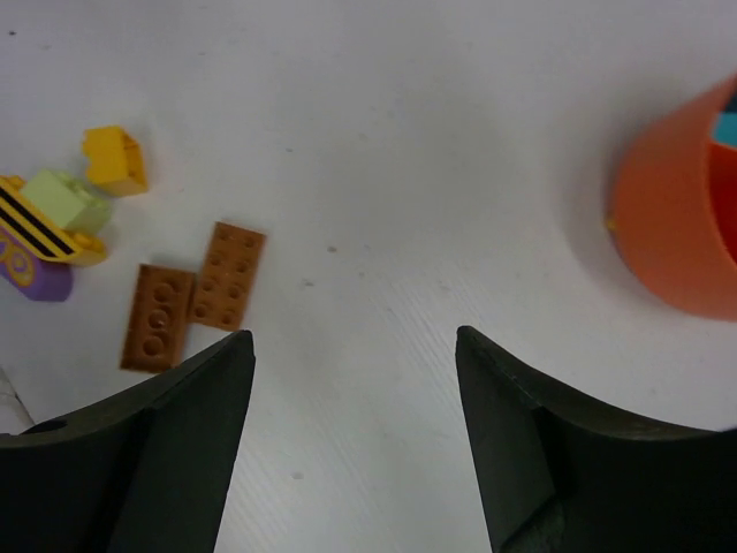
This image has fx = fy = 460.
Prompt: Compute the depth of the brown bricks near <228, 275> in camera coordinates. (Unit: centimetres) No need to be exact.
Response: 28 cm

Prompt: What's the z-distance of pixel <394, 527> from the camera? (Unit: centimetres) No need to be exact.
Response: 29 cm

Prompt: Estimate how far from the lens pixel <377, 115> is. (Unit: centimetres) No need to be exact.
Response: 30 cm

